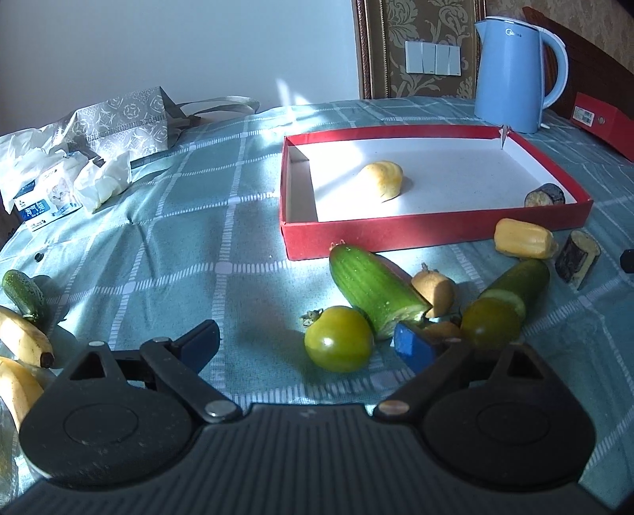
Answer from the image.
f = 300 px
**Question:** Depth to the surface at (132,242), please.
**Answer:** 26.1 cm.

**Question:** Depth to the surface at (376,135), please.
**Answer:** 33.9 cm.

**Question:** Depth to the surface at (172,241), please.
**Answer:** 25.2 cm.

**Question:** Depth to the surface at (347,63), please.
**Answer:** 65.5 cm.

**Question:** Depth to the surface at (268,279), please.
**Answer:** 20.7 cm.

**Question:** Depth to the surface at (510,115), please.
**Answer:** 42.4 cm.

